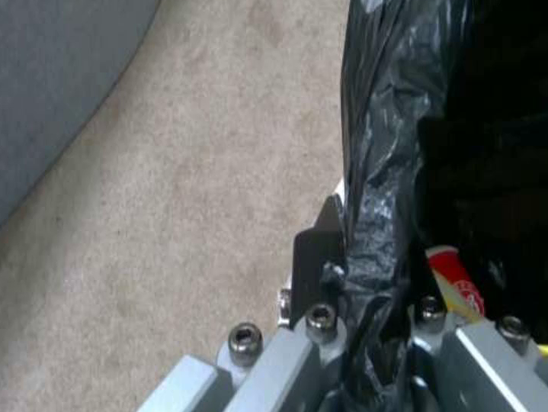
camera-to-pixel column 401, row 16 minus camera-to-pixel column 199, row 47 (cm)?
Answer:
About -51.6 cm.
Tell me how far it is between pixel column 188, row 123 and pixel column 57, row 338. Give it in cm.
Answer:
About 27.1 cm.
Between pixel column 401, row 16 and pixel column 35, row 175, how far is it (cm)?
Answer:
About 60.8 cm.
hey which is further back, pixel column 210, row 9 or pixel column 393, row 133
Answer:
Pixel column 210, row 9.
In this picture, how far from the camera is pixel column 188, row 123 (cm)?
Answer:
About 56.4 cm.
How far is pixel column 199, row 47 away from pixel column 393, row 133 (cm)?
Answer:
About 56.9 cm.
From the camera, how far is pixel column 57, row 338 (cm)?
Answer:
About 47.7 cm.
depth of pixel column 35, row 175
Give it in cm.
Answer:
About 57.8 cm.
